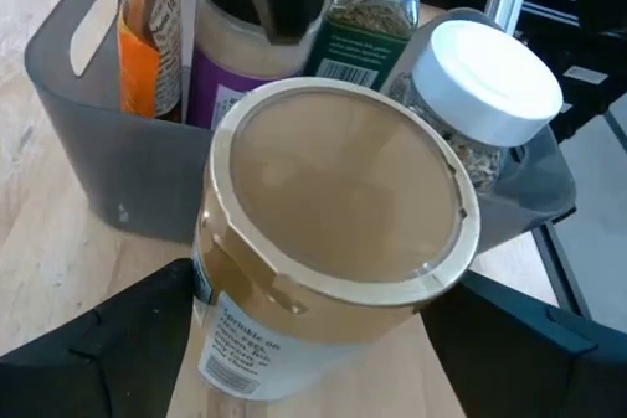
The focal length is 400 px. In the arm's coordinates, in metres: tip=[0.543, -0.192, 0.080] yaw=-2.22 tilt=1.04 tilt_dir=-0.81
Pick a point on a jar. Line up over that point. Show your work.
Jar: pixel (339, 220)
Spot straight below the gripper: (301, 269)
Error right in the picture ≈ -0.003 m
Error up in the picture ≈ -0.005 m (measured in the arm's xy plane; from this camera angle, the point appears above the landing spot)
Picture right, in the arm's axes = (cos(yaw), sin(yaw)) = (cos(-2.22), sin(-2.22)) = (-0.605, -0.797)
Picture up, in the arm's axes = (-sin(yaw), cos(yaw)) = (0.797, -0.605)
Move = error right × picture right + error up × picture up = -0.003 × (-0.605, -0.797) + (-0.005) × (0.797, -0.605) = (-0.002, 0.005) m
Target = tip + move = (0.543, -0.192) + (-0.002, 0.005) = (0.541, -0.187) m
Distance to move = √((-0.002)² + 0.005²) = 0.005 m
Lined up before the move (within 0.02 m)? 0.005 < 0.02, so yes
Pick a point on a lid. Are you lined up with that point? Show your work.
Lid: pixel (486, 83)
Spot straight below the gripper: (301, 269)
Error right in the picture ≈ 0.046 m
Error up in the picture ≈ 0.046 m
Picture right, in the arm's axes = (cos(yaw), sin(yaw)) = (cos(-2.22), sin(-2.22)) = (-0.605, -0.797)
Picture up, in the arm's axes = (-sin(yaw), cos(yaw)) = (0.797, -0.605)
Move = error right × picture right + error up × picture up = 0.046 × (-0.605, -0.797) + 0.046 × (0.797, -0.605) = (0.009, -0.064) m
Target = tip + move = (0.543, -0.192) + (0.009, -0.064) = (0.552, -0.256) m
Distance to move = √(0.009² + (-0.064)²) = 0.065 m
Lined up (within 0.02 m)? 0.065 ≥ 0.02, so no
